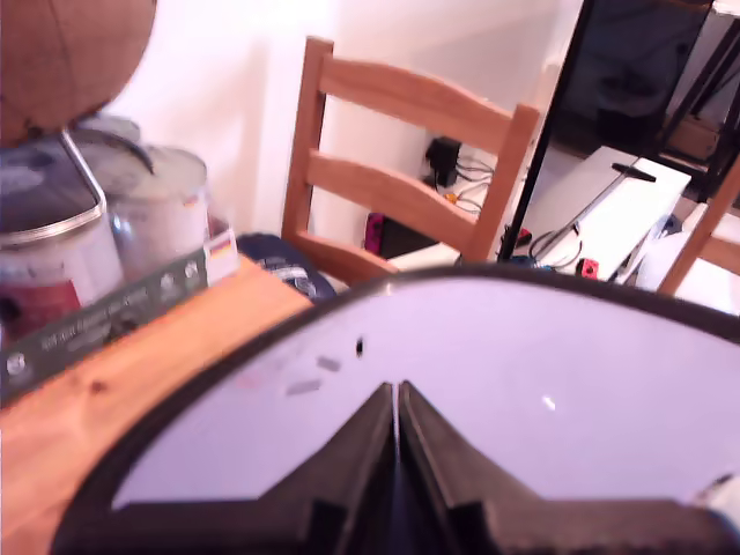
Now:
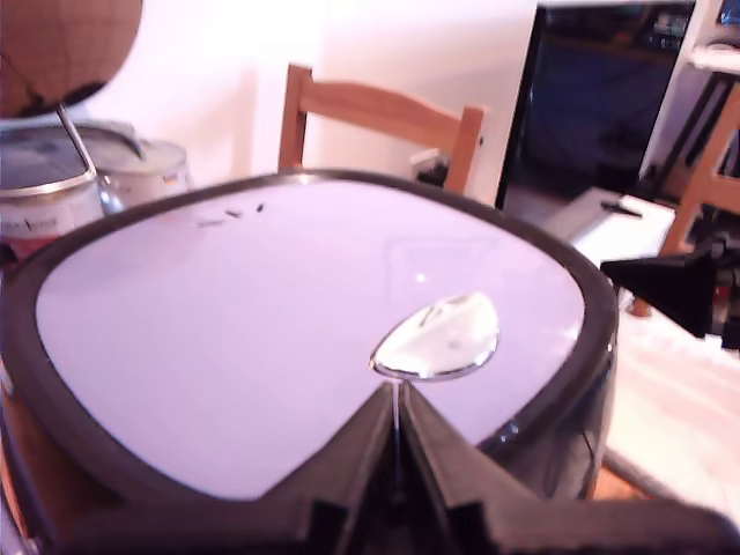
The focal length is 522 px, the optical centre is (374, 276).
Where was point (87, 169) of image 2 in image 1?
[97, 202]
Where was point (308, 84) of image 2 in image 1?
[329, 63]
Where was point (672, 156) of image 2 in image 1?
[682, 108]
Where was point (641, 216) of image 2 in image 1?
[654, 180]
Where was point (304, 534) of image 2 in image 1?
on the gripper
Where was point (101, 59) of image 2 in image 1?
[110, 79]
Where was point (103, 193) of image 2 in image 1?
[114, 220]
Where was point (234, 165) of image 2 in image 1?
[243, 150]
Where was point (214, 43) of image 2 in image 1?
[222, 14]
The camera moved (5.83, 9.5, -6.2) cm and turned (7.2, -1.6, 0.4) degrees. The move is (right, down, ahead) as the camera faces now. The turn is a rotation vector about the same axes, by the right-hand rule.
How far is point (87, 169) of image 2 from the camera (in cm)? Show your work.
In image 1: (97, 202)
Lens distortion: small
Corrected for the turn = (97, 202) rotated by (-7.2, 1.6, -0.4) degrees = (118, 270)
Disparity in y = 270 - 169 = 101 px
Pixels from centre = 270 - 276 = -6 px
Depth = (focal length * move down - pixels from centre * move ahead) / disparity = (522 * 9.5 - (-6) * (-6.2)) / 101 = (4959 - 37.2) / 101 = 4921.8 / 101 = 48.7 cm
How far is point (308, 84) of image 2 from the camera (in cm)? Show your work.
In image 1: (329, 63)
Lens distortion: small
Corrected for the turn = (329, 63) rotated by (-7.2, 1.6, -0.4) degrees = (344, 137)
Disparity in y = 137 - 84 = 53 px
Pixels from centre = 137 - 276 = -139 px
Depth = (focal length * move down - pixels from centre * move ahead) / disparity = (522 * 9.5 - (-139) * (-6.2)) / 53 = (4959 - 861.8) / 53 = 4097.2 / 53 = 77.3 cm
